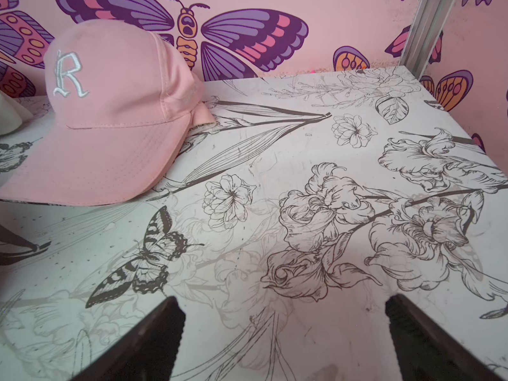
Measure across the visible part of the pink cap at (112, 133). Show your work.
Physical size: about 17.8 cm
Edge pixels: (87, 205), (149, 32)
Apparent size = sqrt((149 - 87)^2 + (205 - 32)^2) = 184 px
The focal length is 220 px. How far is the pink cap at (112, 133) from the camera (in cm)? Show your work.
Depth = focal length * physical size / apparent size = 220 * 17.8 / 184 = 21.3 cm
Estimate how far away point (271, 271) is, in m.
0.179
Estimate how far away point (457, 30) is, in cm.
31.9
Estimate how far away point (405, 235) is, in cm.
19.5
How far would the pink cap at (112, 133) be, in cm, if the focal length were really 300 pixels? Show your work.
Depth = focal length * physical size / apparent size = 300 * 17.8 / 184 = 29.0 cm
